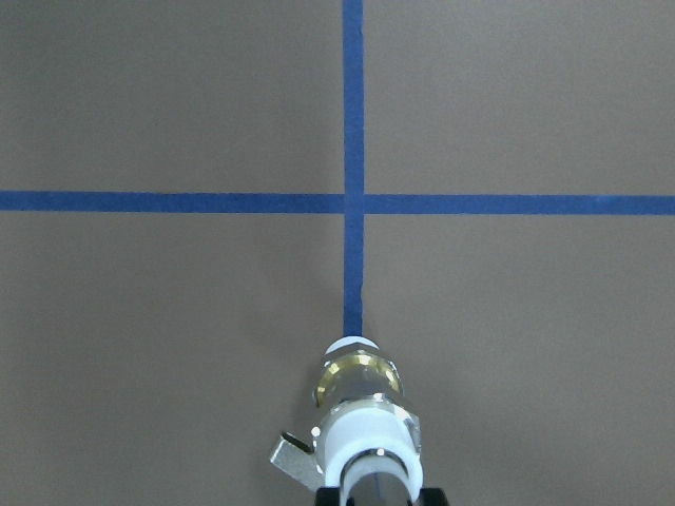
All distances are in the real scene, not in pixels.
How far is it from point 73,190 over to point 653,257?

Roughly 295 millimetres in a straight line.

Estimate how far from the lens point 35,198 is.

About 243 millimetres from the camera.

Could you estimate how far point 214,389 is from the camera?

Its depth is about 255 millimetres.

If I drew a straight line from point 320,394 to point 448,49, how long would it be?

The distance is about 176 millimetres.

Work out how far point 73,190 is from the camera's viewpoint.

It's roughly 243 millimetres from the lens.

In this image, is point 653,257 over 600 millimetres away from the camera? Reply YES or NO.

NO

